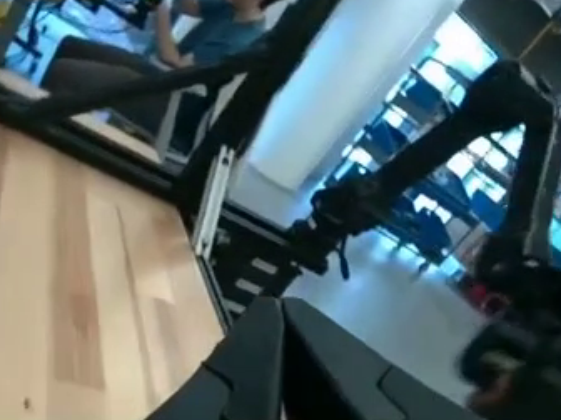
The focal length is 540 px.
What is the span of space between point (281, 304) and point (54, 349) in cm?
31.9

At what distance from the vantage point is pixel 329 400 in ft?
0.231

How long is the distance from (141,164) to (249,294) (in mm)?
264

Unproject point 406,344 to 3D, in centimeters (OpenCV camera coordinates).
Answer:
(80.1, 86.4, 351.1)

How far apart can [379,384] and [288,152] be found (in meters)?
4.479

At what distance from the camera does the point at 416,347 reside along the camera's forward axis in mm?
3566

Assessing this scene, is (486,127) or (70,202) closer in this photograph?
(70,202)

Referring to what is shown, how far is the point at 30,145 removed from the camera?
60.5cm

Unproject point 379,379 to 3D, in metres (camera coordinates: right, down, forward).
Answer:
(0.013, 0.022, 0.071)

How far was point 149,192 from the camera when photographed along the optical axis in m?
0.713

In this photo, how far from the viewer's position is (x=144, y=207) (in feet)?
2.191

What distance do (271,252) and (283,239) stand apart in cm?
3.9

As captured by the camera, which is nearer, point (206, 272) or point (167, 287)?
point (167, 287)

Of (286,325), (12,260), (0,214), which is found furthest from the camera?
(0,214)

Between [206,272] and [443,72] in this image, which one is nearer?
[206,272]

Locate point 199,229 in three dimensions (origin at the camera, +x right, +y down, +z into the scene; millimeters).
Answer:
(-102, 24, 670)

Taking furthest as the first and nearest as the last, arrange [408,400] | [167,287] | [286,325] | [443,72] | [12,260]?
1. [443,72]
2. [167,287]
3. [12,260]
4. [286,325]
5. [408,400]

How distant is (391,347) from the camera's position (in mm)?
3284

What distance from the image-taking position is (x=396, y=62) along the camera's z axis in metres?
4.385

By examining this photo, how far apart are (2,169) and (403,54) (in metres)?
4.194

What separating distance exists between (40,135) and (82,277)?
0.248 m

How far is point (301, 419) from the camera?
0.279 feet

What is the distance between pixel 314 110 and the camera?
4.405 m
